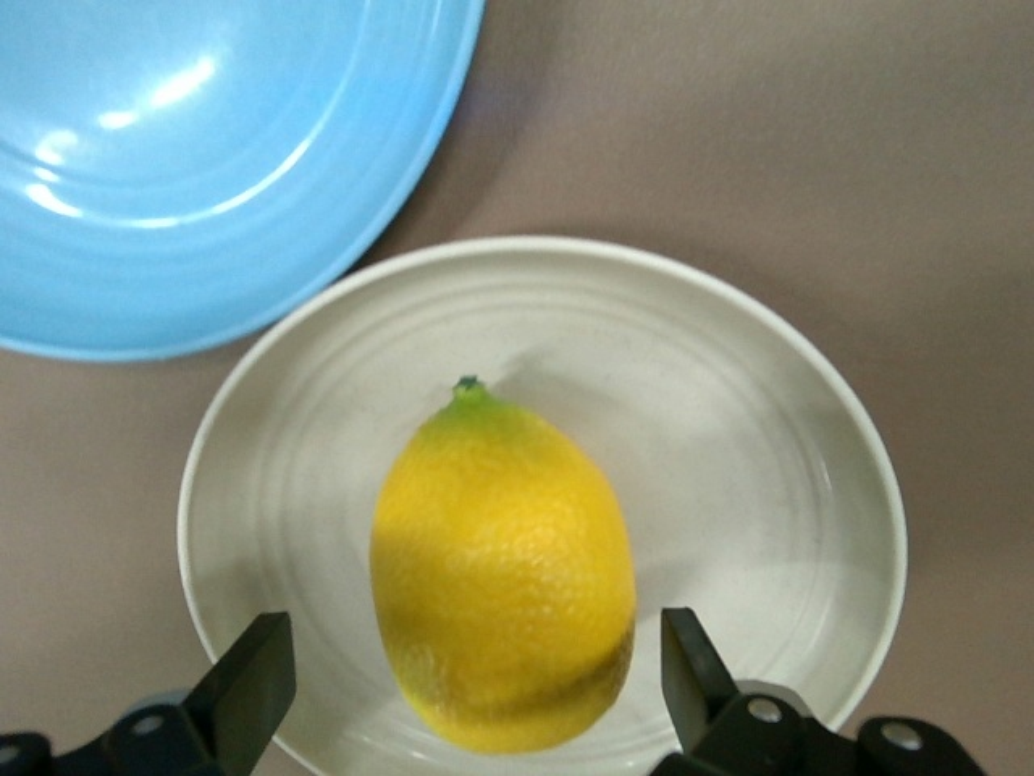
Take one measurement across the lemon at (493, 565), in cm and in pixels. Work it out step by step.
Real size ≈ 6.4 cm
Endpoints: (371, 586), (629, 543)
Apparent size = √((629 - 371)² + (586 - 543)²) = 262 px
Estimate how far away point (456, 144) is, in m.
0.158
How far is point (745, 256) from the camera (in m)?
0.162
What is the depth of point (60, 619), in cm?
23.2
